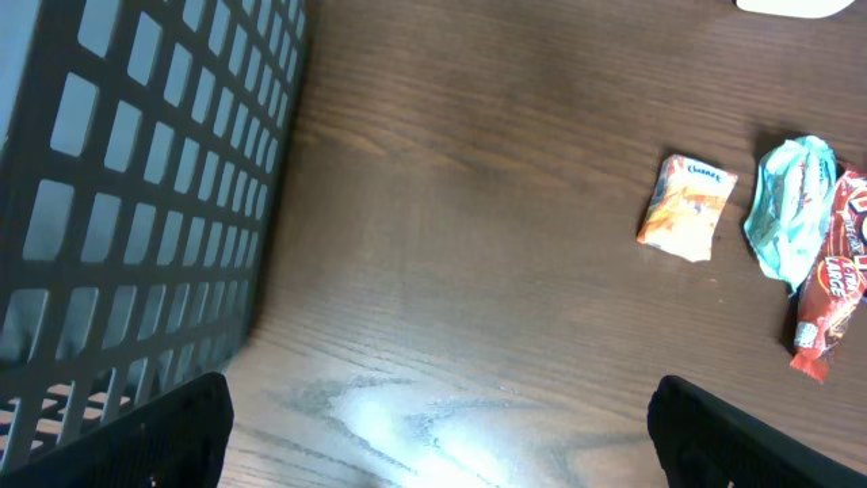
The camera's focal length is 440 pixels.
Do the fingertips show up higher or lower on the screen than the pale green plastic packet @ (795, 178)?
Lower.
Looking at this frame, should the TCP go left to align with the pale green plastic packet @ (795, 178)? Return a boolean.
False
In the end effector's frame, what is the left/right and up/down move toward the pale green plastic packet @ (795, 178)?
27.7 cm to the right / 2.9 cm down.
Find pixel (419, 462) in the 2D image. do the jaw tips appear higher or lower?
Higher.
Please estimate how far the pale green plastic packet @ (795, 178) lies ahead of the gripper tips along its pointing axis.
25.4 cm.
